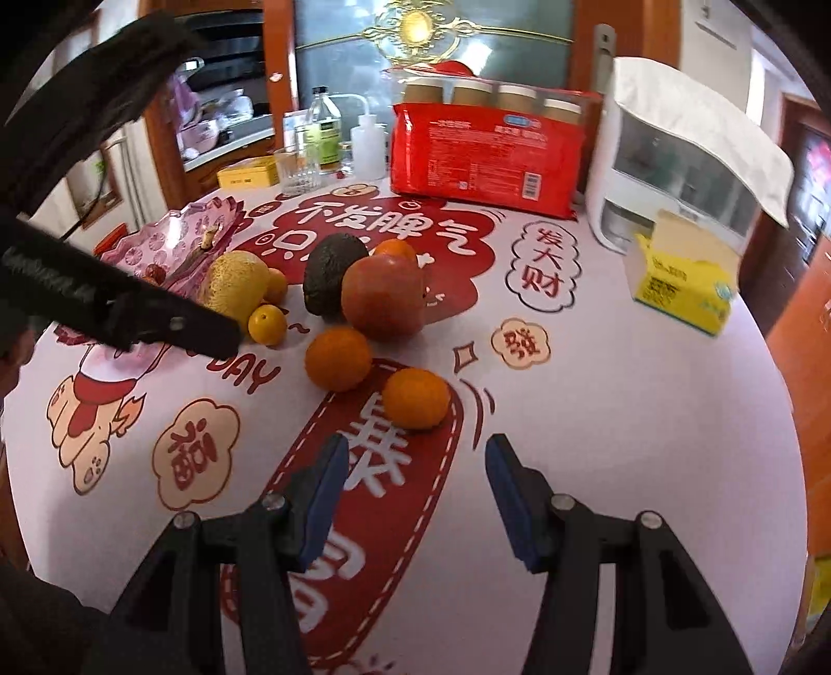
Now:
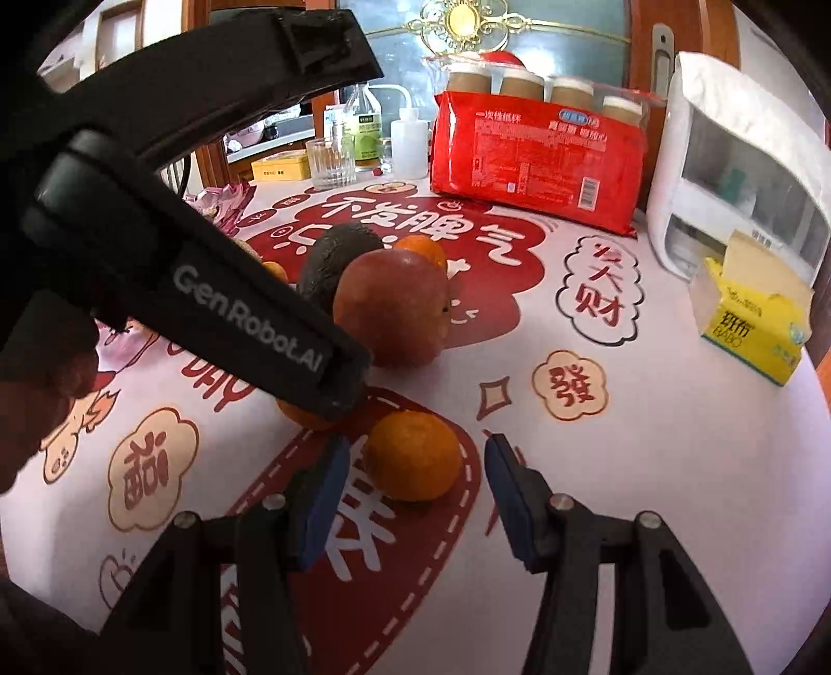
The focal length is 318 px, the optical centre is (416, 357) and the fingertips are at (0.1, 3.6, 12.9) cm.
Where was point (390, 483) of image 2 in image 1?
[400, 419]
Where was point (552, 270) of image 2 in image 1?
[502, 255]
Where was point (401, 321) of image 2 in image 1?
[395, 311]
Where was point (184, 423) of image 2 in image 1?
[222, 408]
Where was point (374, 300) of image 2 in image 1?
[372, 297]
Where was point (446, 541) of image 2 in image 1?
[447, 455]
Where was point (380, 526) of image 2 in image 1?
[399, 452]
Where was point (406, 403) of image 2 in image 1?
[402, 366]
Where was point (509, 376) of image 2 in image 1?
[474, 341]
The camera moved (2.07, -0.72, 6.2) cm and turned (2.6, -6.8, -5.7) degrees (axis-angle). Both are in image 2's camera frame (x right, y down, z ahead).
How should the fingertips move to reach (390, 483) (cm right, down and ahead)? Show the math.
Match in image 1: (400, 419)
Lens distortion: too large to triangulate
Depth by eye: about 11.8 cm
Right of the camera: about -1.0 cm
Down from the camera: about 4.9 cm
From the fingertips = (right, down, depth) - fingertips = (-1.0, 4.9, 11.8) - (0.1, 3.6, 12.9) = (-1.1, 1.3, -1.1) cm
Between the fingers? yes
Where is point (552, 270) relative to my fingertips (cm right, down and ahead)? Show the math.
Match in image 1: (502, 255)
Lens distortion: small
Corrected for the turn = (502, 255) rotated by (-2.6, 6.8, 5.7) degrees = (552, 278)
Parallax in y = 278 - 270 = 8 px, too small to triangulate
Depth by eye: about 26.9 cm
Right of the camera: about 12.6 cm
Down from the camera: about -8.1 cm
From the fingertips = (right, down, depth) - fingertips = (12.6, -8.1, 26.9) - (0.1, 3.6, 12.9) = (12.5, -11.7, 14.0) cm
Between the fingers? no
